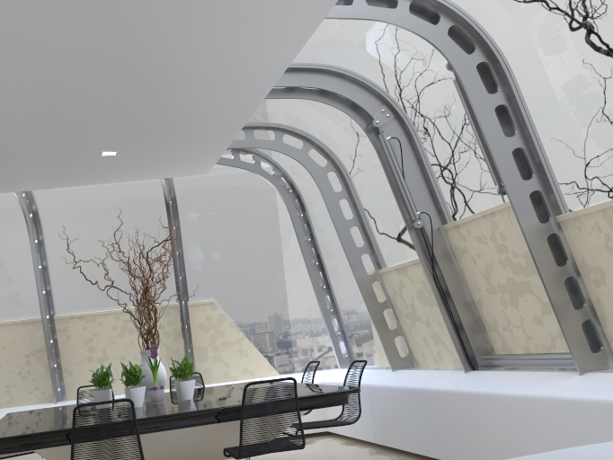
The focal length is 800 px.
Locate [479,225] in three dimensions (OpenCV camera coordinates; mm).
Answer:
(1287, -37, 5877)

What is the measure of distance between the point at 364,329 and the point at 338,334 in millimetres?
699

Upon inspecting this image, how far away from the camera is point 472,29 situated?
5.05 metres

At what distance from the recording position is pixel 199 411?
5.19 meters

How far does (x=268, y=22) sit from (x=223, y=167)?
4692 millimetres

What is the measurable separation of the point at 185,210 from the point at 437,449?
4373 mm

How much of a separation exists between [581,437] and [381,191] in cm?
338

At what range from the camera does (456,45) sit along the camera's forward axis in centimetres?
503

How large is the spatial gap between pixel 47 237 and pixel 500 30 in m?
6.22

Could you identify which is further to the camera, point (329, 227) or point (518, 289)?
point (329, 227)

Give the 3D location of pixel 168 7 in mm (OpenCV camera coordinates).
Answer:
(-705, -1140, 4156)

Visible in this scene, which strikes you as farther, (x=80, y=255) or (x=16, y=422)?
(x=80, y=255)

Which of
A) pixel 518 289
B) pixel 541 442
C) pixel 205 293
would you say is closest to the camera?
pixel 541 442

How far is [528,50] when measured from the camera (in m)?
4.80

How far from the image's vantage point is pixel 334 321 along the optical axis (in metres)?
9.70

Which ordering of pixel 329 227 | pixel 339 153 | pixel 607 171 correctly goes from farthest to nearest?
1. pixel 329 227
2. pixel 339 153
3. pixel 607 171

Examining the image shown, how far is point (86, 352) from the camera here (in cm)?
949

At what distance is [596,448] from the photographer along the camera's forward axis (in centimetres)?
161

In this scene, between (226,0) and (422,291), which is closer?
(226,0)

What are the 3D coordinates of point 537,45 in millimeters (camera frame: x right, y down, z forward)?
(1375, -1102, 4721)

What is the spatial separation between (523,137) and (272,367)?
17.9ft

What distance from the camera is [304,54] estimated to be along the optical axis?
6.01 metres

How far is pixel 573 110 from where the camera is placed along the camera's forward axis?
15.2 feet
